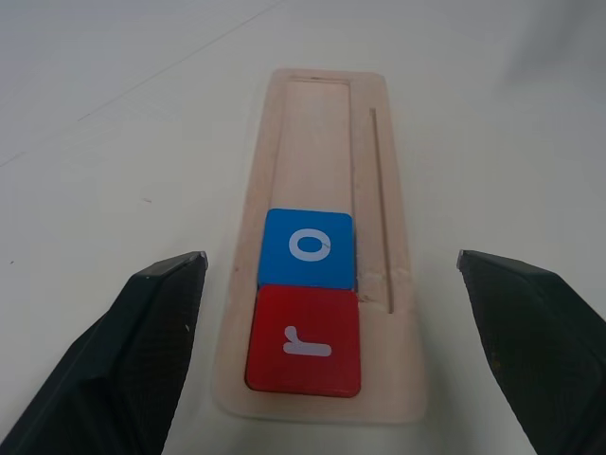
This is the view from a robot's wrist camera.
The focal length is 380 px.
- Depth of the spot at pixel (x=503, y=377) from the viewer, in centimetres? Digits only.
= 8.1
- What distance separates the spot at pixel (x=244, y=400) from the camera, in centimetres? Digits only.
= 10.4
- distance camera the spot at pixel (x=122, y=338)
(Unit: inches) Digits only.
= 2.4
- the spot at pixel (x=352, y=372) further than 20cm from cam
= no
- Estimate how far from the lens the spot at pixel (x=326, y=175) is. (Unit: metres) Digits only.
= 0.167
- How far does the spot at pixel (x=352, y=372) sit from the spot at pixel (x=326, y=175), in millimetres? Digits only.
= 90
